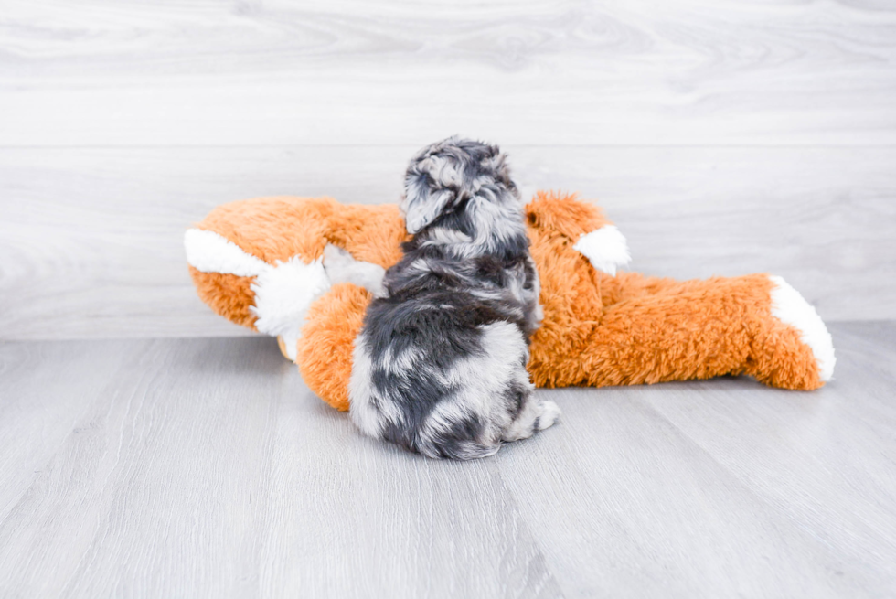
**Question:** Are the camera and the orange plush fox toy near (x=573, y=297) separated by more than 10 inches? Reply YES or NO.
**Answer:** YES

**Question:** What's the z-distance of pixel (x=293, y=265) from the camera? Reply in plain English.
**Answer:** Around 30.9 inches.

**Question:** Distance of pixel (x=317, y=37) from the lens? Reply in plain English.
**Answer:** I'd say 34.7 inches.

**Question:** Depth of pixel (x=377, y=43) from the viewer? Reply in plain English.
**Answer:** The camera is 34.9 inches from pixel (x=377, y=43).

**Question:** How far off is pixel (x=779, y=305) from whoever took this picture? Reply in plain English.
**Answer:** Close to 30.4 inches.

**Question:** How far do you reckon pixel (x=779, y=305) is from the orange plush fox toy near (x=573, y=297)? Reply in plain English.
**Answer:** Roughly 6.9 inches in a straight line.

